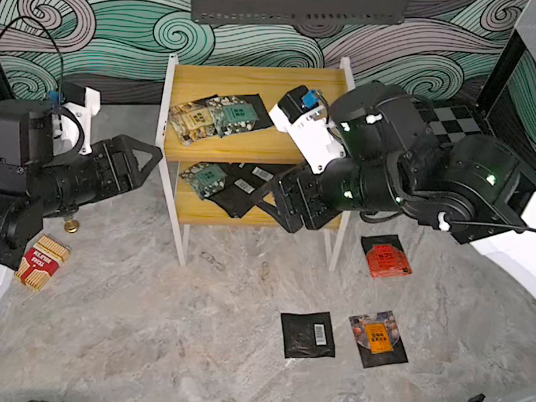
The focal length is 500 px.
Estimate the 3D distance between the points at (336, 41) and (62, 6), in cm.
61.5
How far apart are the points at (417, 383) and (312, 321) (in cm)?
19.3
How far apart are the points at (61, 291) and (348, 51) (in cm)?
80.9
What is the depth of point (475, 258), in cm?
97.8
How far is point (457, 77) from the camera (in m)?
1.23
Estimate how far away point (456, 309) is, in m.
0.91
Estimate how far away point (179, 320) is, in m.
0.89
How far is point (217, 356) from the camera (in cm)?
85.3
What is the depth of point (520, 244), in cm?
39.3
